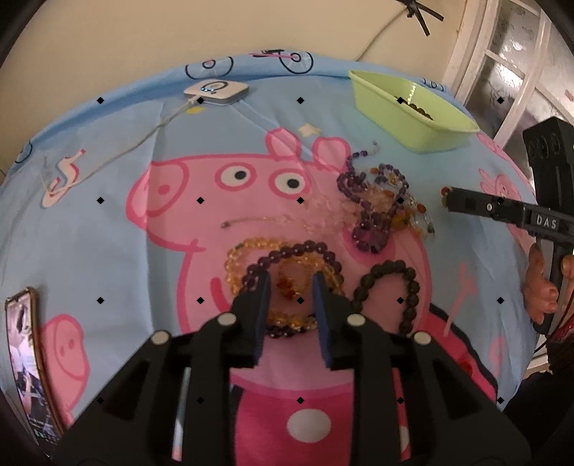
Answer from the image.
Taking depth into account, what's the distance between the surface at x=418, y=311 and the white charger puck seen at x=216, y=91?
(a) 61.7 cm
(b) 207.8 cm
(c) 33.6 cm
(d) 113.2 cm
(c)
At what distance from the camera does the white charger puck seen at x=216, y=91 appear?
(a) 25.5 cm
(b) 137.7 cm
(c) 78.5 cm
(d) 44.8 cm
(a)
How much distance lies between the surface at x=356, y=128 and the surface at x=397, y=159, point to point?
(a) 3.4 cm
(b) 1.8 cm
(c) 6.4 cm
(c)
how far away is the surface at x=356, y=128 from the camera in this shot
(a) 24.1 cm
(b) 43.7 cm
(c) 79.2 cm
(a)
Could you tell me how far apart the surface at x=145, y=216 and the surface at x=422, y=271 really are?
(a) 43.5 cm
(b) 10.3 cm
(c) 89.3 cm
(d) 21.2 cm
(d)
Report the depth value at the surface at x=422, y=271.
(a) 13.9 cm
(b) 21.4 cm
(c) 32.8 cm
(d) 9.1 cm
(a)
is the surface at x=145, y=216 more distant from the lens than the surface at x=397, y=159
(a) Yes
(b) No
(b)
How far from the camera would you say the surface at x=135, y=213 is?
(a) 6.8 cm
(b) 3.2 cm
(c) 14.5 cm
(c)
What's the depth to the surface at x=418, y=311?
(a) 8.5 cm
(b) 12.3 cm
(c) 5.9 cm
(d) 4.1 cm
(b)
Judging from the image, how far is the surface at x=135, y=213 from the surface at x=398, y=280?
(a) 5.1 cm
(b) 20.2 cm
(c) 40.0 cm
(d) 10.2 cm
(b)
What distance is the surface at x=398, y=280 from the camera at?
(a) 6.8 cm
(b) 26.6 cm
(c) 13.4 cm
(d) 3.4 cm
(c)
